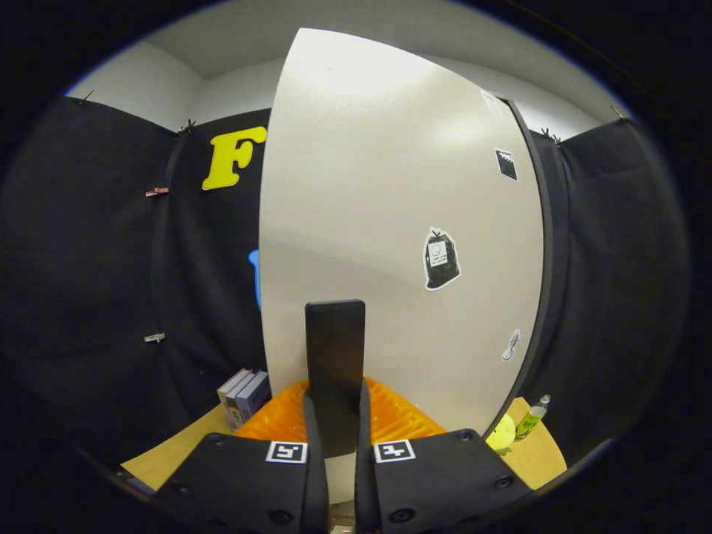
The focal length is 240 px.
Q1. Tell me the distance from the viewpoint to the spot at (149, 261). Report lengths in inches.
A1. 27.3

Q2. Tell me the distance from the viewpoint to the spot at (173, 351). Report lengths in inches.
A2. 28.4

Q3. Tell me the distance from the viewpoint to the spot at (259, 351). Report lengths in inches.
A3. 30.0

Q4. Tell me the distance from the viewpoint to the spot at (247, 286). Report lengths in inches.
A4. 30.2

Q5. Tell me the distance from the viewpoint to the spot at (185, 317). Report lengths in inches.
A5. 29.5

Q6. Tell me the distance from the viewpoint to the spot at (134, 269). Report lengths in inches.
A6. 24.5

